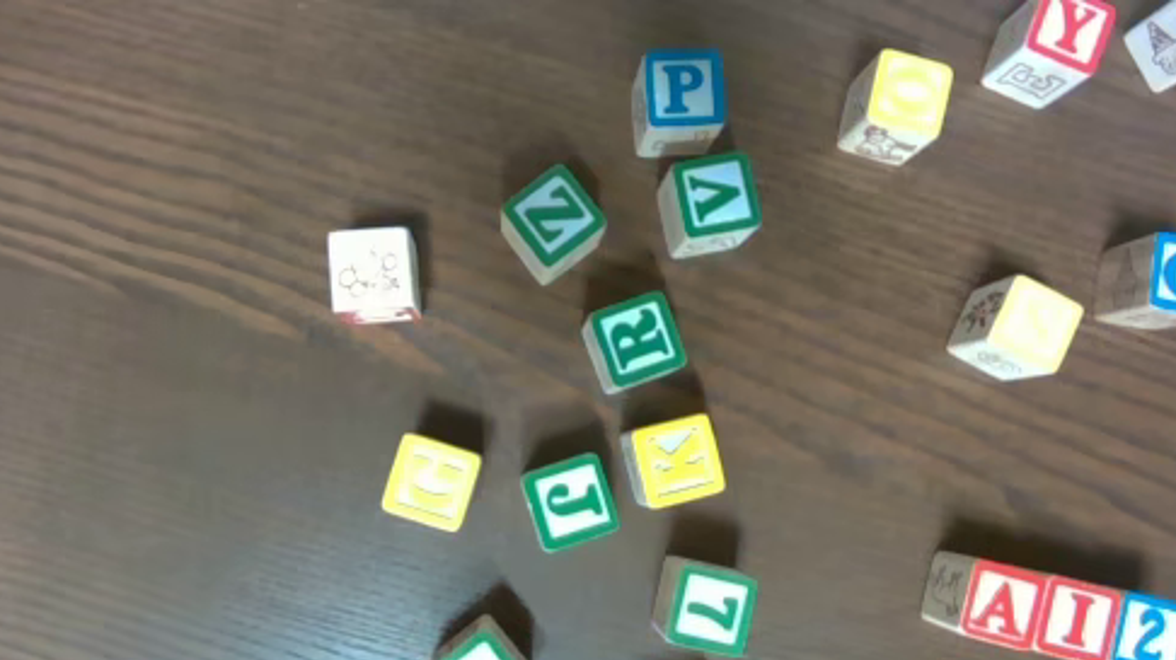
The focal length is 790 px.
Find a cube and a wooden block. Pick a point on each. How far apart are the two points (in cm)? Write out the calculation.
Cube: pixel (1017, 327), depth ≈ 29.8 cm
Wooden block: pixel (678, 88), depth ≈ 29.6 cm
Difference in the image plane ≈ 15.8 cm
Depth difference = 29.8 − 29.6 = 0.2 cm
Distance = √(difference in the image plane² + depth difference²) = √(15.8² + 0.2²) = 15.8 cm
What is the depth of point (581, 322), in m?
0.32
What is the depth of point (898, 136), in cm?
30.6
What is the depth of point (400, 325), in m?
0.32
